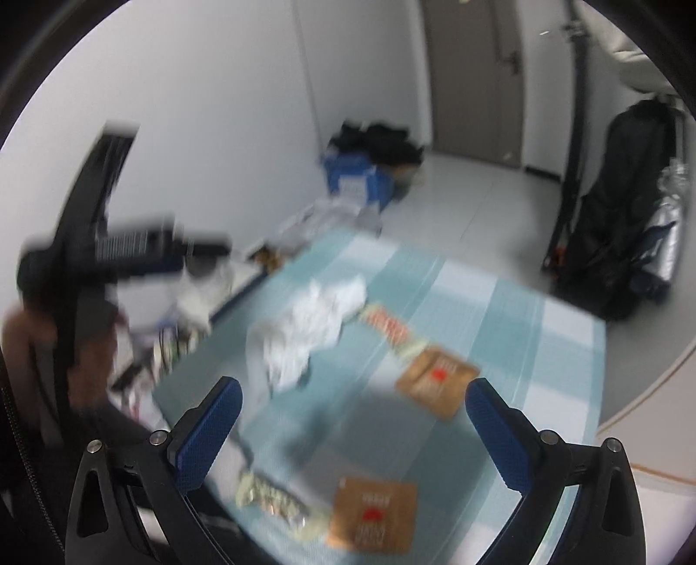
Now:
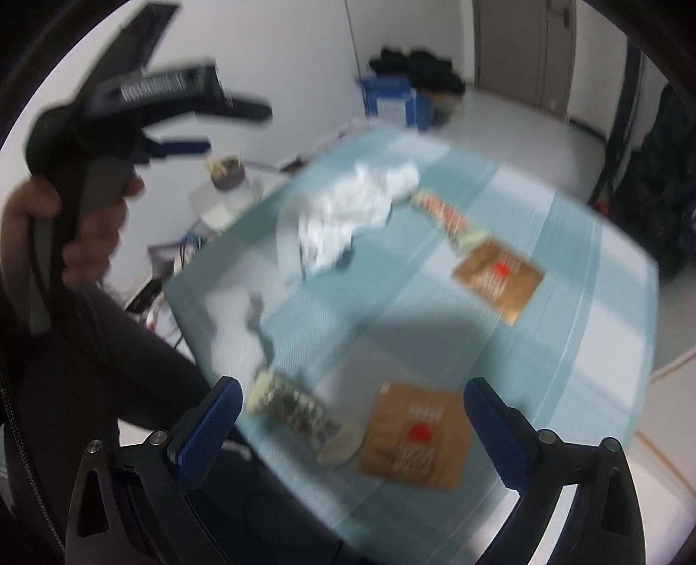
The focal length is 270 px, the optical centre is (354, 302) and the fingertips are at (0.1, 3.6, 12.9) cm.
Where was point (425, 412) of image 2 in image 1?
[375, 499]
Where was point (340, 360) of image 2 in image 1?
[306, 463]
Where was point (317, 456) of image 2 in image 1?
[294, 535]
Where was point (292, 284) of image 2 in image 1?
[262, 400]
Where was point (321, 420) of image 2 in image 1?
[294, 508]
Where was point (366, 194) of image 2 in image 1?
[319, 316]
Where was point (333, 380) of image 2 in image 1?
[301, 479]
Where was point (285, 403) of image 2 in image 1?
[265, 496]
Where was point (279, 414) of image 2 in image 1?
[261, 504]
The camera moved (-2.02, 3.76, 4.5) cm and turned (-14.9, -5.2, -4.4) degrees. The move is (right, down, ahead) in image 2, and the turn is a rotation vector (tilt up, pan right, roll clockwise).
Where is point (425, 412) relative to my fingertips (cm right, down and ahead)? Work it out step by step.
Same point in image 1: (375, 499)
Lens distortion: too large to triangulate
Depth ~ 14.9 cm
Right of the camera ~ 4.3 cm
Down from the camera ~ 6.7 cm
Offset = (right, down, depth) - fingertips = (4.3, 6.7, 14.9) - (0.1, 3.6, 12.9) = (4.2, 3.1, 2.0) cm
Would the fingertips close on that exact spot? no
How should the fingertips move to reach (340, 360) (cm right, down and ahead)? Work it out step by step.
Same point in image 1: (306, 463)
Lens distortion: too large to triangulate
Depth ~ 17.8 cm
Right of the camera ~ -0.9 cm
Down from the camera ~ 4.0 cm
Offset = (right, down, depth) - fingertips = (-0.9, 4.0, 17.8) - (0.1, 3.6, 12.9) = (-1.0, 0.4, 4.9) cm
Would the fingertips close on that exact spot? no
